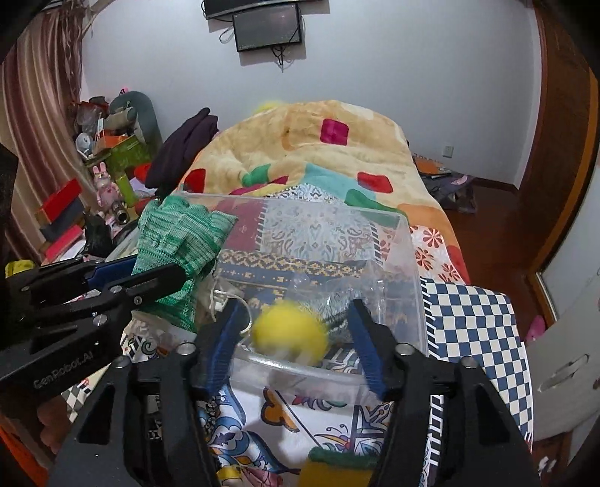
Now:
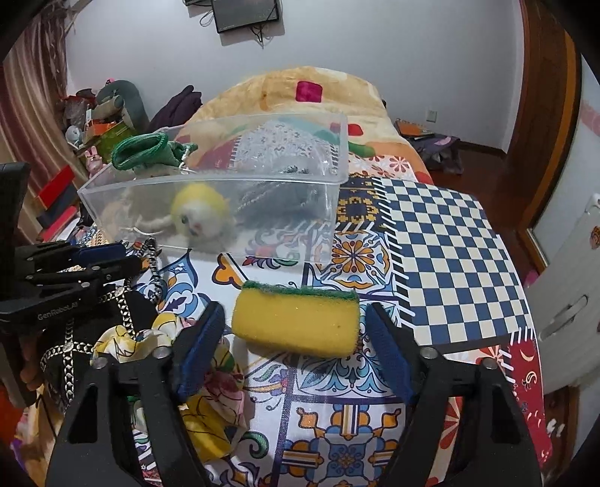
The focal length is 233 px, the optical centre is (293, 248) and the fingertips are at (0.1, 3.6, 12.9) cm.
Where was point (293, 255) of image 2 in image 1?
[343, 396]
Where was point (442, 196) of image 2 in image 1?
[481, 303]
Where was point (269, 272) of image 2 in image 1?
[320, 414]
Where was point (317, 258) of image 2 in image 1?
[366, 400]
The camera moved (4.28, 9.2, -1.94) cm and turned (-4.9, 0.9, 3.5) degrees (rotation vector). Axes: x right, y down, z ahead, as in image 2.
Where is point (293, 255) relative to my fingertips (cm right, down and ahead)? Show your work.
Match in image 1: (343, 396)
Lens distortion: too large to triangulate
Depth by eye ≈ 16.9 cm
Right of the camera = (x - centre x) · depth / focal length = (293 - 293) · 16.9 / 233 = 0.0 cm
Down from the camera = (y - centre y) · depth / focal length = (255 - 248) · 16.9 / 233 = 0.5 cm
Offset = (right, down, depth) - fingertips = (0.0, 0.5, 16.9) - (0.1, 3.6, 12.9) = (-0.1, -3.1, 4.0) cm
Would the fingertips close on that exact spot? no
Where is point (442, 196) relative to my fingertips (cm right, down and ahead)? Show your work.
Match in image 1: (481, 303)
Lens distortion: too large to triangulate
Depth by eye ≈ 22.1 cm
Right of the camera ≈ 17.1 cm
Down from the camera ≈ -6.0 cm
Offset = (right, down, depth) - fingertips = (17.1, -6.0, 22.1) - (0.1, 3.6, 12.9) = (17.0, -9.6, 9.2) cm
Would the fingertips close on that exact spot? no
